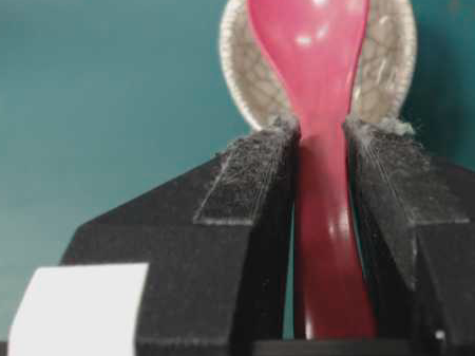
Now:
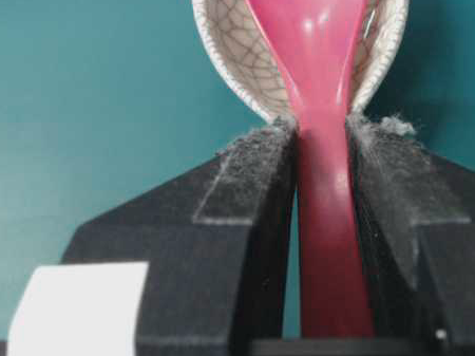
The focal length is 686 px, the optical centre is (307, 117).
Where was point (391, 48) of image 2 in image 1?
[400, 91]
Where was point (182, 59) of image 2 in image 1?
[211, 110]
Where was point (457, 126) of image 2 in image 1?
[467, 163]
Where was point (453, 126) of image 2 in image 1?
[463, 163]
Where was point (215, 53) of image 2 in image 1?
[242, 101]
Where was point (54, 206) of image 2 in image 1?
hidden
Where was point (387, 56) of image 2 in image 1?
[398, 99]
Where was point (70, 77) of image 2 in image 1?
[110, 130]
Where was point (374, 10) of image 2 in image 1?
[384, 59]
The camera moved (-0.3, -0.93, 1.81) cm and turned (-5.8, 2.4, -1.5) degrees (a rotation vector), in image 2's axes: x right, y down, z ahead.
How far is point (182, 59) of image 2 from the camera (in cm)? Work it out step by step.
In image 1: (211, 110)
Lens distortion: small
Corrected for the turn = (211, 110) rotated by (5.8, -2.4, 1.5) degrees = (182, 37)
Parallax in y = 37 - 59 = -22 px
Pixels from centre = 37 - 117 = -80 px
Depth = (focal length * move down - pixels from centre * move ahead) / parallax = (686 * (-0.93) - (-80) * 1.81) / (-22) = (-637.98 - (-144.8)) / (-22) = -493.18 / (-22) = 22.4 cm
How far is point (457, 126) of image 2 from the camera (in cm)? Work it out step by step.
In image 1: (467, 163)
Lens distortion: small
Corrected for the turn = (467, 163) rotated by (5.8, -2.4, 1.5) degrees = (436, 97)
Parallax in y = 97 - 126 = -29 px
Pixels from centre = 97 - 117 = -20 px
Depth = (focal length * move down - pixels from centre * move ahead) / parallax = (686 * (-0.93) - (-20) * 1.81) / (-29) = (-637.98 - (-36.2)) / (-29) = -601.78 / (-29) = 20.8 cm
